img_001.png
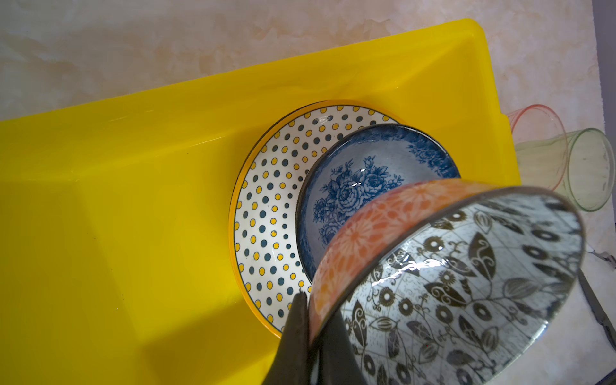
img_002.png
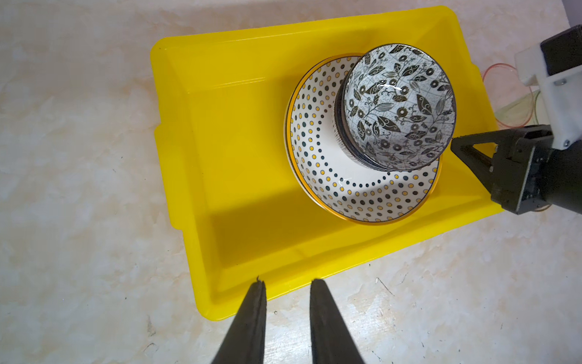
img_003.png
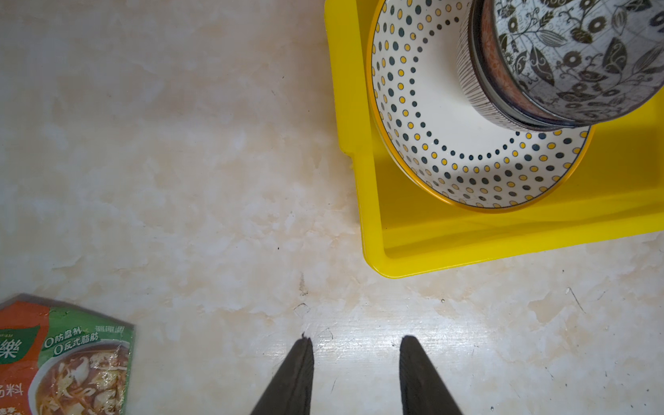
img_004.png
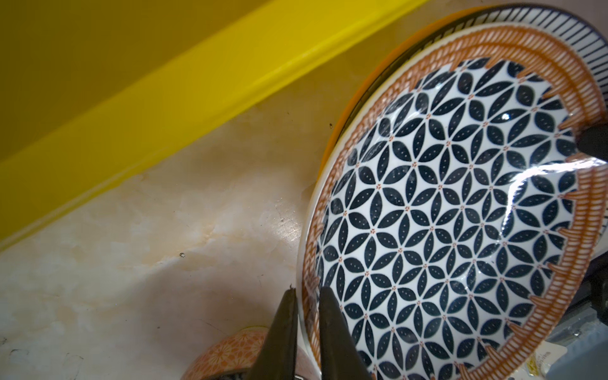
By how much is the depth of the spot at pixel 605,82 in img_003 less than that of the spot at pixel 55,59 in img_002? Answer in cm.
12.4cm
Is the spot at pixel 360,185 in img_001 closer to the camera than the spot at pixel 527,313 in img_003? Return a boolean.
true
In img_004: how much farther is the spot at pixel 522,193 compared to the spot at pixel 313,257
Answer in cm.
approx. 5.8cm
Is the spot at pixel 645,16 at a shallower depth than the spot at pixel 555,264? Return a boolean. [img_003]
true
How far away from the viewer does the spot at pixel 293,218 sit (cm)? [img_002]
approx. 32.5cm
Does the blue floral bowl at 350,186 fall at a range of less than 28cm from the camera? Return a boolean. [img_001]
true
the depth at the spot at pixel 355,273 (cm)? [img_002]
approx. 35.2cm
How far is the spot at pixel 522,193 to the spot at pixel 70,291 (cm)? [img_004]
approx. 33.2cm
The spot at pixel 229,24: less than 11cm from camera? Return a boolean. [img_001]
false
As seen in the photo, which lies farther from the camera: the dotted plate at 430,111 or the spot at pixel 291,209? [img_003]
the spot at pixel 291,209
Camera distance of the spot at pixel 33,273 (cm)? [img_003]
approx. 25.6cm
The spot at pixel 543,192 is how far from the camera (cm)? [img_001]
approx. 7.7cm
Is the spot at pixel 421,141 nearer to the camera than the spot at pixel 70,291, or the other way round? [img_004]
the spot at pixel 421,141
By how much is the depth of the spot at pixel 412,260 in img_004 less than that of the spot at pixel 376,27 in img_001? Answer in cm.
10.9cm
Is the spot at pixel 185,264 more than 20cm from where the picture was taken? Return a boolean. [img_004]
false
